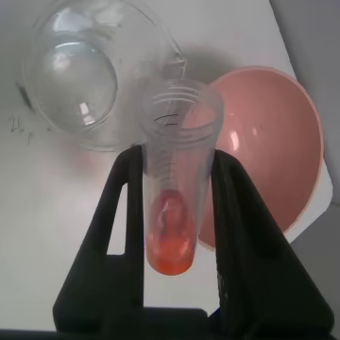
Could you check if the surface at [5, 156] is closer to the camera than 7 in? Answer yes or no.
No
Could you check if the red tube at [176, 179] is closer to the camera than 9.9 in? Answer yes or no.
Yes
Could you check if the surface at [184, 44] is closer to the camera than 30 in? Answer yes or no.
Yes
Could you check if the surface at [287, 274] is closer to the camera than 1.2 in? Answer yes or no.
No
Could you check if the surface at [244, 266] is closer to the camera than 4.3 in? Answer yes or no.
Yes
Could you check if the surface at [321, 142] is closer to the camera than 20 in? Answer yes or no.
Yes
